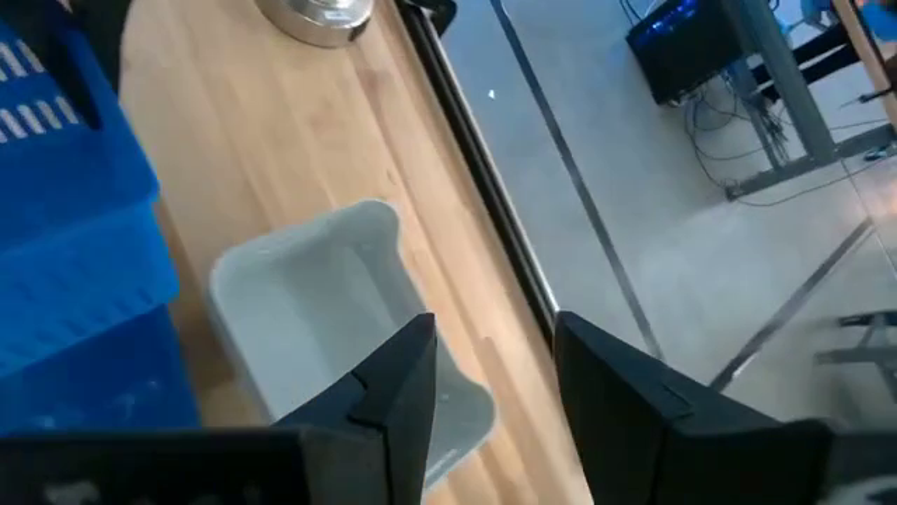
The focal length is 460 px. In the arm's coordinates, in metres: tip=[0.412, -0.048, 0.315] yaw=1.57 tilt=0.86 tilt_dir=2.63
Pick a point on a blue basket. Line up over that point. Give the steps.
Blue basket: at (110, 385)
Spot straight below the gripper: (273, 397)
Error right in the image ~ -0.113 m
Error up in the image ~ 0.004 m
Image right, in the arm's axes = (cos(yaw), sin(yaw)) = (cos(1.57), sin(1.57)) = (0.001, 1.000)
Image up, in the arm's axes = (-sin(yaw), cos(yaw)) = (-1.000, 0.001)
Move = error right * image right + error up * image up = -0.113 * (0.001, 1.000) + 0.004 * (-1.000, 0.001) = (-0.004, -0.113) m
Target = tip + move = (0.412, -0.048) + (-0.004, -0.113) = (0.408, -0.161) m
Length of the move = sqrt((-0.004)**2 + (-0.113)**2) = 0.113 m
Lined up to begin with (within 0.02 m)? 0.113 >= 0.02, so no
